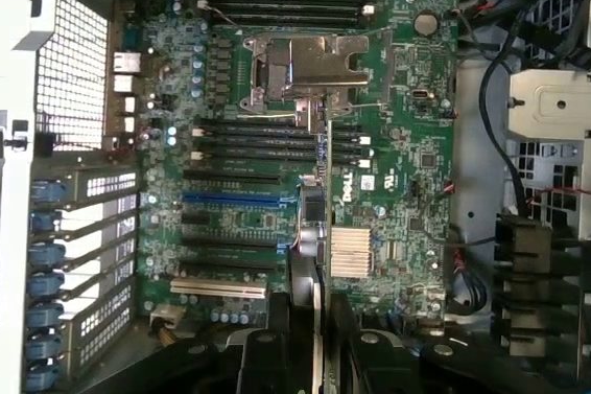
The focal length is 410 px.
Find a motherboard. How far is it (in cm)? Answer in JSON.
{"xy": [231, 138], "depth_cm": 37.6}
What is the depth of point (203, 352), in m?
0.09
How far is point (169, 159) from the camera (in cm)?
38.3
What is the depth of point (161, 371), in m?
0.08
